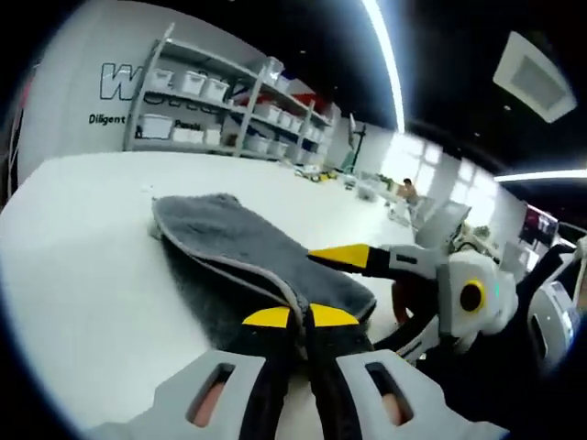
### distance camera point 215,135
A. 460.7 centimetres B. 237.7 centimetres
B. 237.7 centimetres

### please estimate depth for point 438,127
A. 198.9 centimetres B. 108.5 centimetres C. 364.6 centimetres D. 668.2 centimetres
C. 364.6 centimetres

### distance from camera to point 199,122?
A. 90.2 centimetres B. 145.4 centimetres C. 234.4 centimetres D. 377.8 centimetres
C. 234.4 centimetres

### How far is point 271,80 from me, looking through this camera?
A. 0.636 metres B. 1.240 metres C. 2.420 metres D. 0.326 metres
C. 2.420 metres

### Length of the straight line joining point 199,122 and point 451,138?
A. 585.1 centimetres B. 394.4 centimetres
A. 585.1 centimetres

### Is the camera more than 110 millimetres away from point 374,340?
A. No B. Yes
B. Yes

